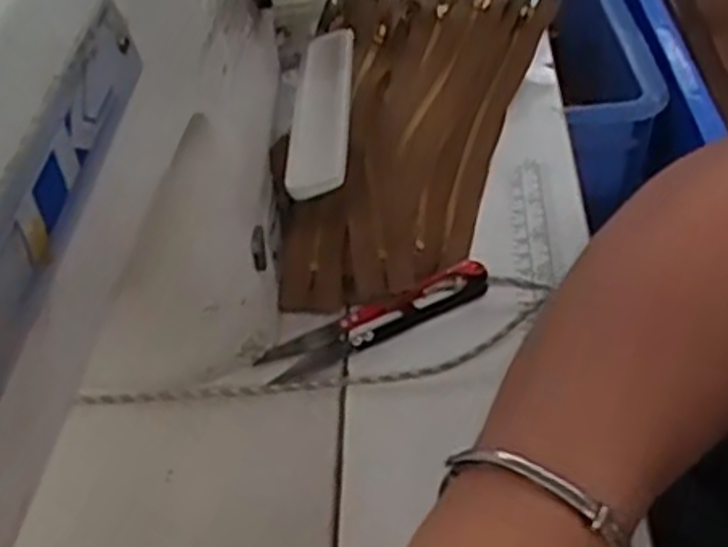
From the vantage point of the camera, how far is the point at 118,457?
366 millimetres

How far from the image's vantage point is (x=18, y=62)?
0.625 feet

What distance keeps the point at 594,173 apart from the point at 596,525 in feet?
1.38

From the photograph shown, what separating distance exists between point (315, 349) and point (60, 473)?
112mm

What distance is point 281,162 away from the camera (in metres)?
0.40

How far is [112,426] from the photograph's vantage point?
1.233ft

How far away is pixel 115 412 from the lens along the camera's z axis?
0.38m

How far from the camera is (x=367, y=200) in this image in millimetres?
421

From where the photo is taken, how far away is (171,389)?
15.08 inches

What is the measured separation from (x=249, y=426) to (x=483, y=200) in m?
0.16

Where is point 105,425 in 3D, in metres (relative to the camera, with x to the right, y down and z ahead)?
(-0.104, 0.061, 0.377)

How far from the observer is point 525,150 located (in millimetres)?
474

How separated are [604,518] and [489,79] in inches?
11.45

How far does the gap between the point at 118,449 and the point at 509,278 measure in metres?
0.18

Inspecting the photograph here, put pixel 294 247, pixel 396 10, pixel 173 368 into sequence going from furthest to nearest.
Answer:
pixel 396 10, pixel 294 247, pixel 173 368

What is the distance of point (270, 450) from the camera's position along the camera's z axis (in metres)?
0.36

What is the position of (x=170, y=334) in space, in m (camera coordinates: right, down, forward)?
(-0.075, 0.024, 0.363)

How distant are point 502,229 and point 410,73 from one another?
10.4 centimetres

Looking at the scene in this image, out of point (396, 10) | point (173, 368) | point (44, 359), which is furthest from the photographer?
point (396, 10)

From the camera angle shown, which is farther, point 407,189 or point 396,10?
point 396,10

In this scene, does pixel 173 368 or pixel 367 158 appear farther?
pixel 367 158

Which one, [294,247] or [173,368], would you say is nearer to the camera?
[173,368]

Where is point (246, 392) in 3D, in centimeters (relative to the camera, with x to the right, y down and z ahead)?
(-4.8, 4.9, 38.2)
